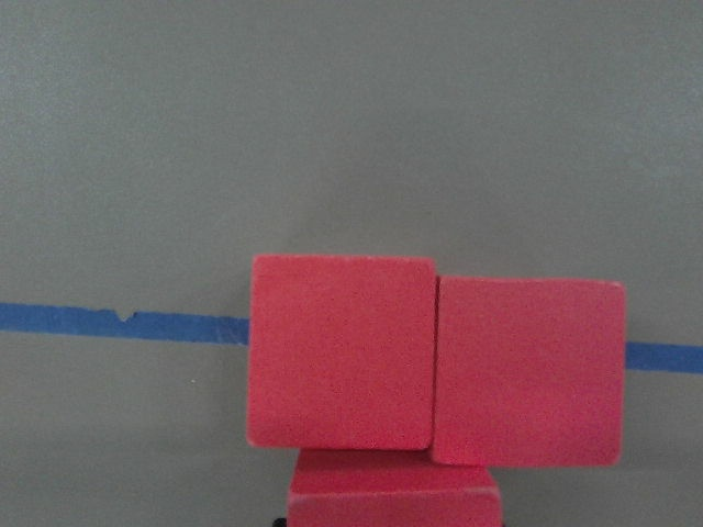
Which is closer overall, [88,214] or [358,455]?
[358,455]

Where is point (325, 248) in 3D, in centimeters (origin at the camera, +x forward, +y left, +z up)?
(18.4, 0.9, 0.6)

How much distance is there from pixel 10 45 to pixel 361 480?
188 mm

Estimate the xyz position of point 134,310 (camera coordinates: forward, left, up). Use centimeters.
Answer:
(18.2, 7.7, -1.6)

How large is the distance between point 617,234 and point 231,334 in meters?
0.146

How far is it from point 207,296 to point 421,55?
117 mm

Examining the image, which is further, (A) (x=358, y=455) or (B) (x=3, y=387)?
(B) (x=3, y=387)

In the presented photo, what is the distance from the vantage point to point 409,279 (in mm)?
135

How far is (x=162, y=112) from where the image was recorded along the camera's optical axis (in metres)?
0.182

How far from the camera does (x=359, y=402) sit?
0.135m

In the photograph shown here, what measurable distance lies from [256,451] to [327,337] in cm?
7.4

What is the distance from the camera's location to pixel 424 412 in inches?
5.31

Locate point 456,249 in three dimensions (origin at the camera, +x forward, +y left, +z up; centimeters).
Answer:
(18.5, -3.8, 0.6)

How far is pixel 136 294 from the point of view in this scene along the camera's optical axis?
0.597 feet

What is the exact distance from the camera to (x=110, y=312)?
0.595 ft

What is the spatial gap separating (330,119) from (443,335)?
0.092 m

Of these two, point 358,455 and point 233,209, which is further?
point 233,209

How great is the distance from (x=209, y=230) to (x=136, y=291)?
34 mm

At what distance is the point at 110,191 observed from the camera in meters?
0.181

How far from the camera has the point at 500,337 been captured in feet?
0.446

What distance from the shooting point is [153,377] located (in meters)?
0.182
